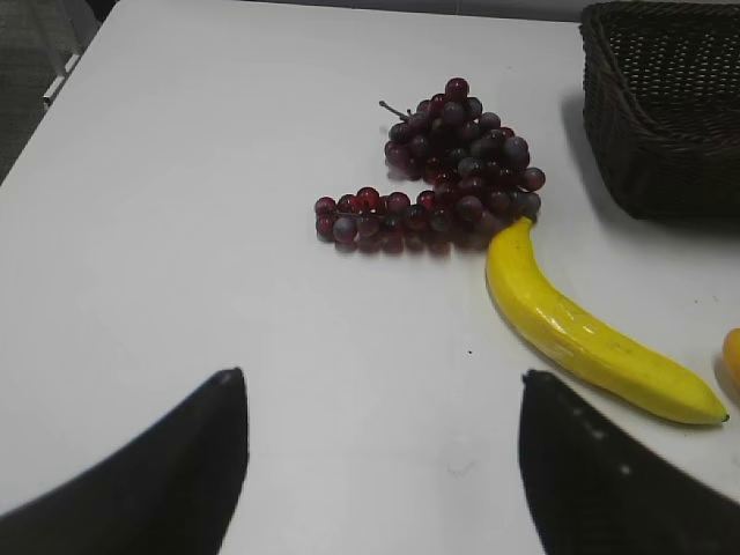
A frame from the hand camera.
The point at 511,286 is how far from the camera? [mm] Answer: Close to 391 mm.
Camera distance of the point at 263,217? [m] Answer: The camera is 0.458 m from the point at 263,217.
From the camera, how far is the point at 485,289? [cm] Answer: Its depth is about 42.1 cm.
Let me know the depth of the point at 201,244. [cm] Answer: Maybe 44.0 cm.
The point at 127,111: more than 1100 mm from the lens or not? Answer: No.
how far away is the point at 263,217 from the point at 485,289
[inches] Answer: Straight line: 7.3 in.
